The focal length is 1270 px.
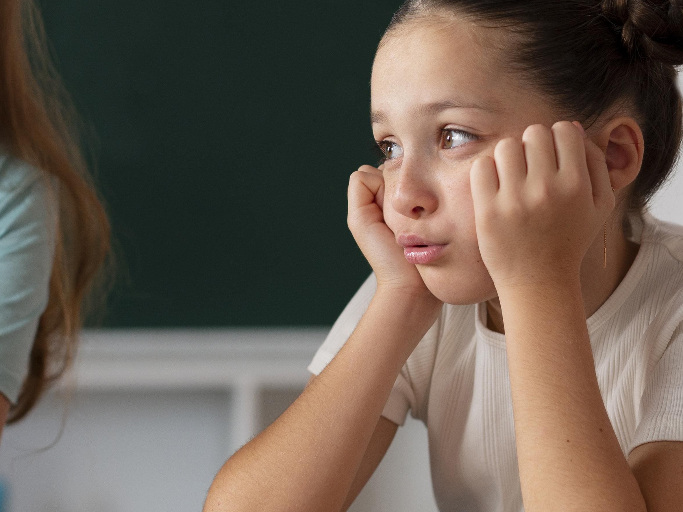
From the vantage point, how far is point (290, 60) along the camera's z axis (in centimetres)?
295

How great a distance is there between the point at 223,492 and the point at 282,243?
1866mm

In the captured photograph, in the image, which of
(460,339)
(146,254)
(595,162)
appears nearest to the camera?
(595,162)

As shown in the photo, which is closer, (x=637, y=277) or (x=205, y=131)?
(x=637, y=277)

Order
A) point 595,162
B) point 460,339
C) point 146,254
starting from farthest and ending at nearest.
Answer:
point 146,254 → point 460,339 → point 595,162

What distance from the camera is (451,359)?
1.32 metres

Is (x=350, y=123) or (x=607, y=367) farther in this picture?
(x=350, y=123)

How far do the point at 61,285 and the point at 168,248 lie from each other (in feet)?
4.26

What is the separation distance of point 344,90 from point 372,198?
180 cm

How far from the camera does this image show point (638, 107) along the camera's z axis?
1.24 meters

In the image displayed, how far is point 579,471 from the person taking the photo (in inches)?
38.6

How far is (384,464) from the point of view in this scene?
2.99 meters

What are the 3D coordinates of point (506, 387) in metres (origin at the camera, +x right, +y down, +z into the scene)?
(0.16, 0.13, 1.27)

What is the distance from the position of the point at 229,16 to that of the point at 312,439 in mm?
1966

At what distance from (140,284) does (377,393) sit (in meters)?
1.87

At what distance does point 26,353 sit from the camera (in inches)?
56.9

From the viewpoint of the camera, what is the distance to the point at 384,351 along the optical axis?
114 centimetres

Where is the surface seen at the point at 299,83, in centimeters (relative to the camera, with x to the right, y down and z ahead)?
(-10, -40, 296)

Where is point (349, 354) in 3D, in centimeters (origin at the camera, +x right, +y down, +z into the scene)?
(1, 9, 114)

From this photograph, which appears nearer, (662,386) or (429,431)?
(662,386)

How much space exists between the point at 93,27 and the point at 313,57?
1.69 feet

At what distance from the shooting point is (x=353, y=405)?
112 centimetres

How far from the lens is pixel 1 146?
1.52 m
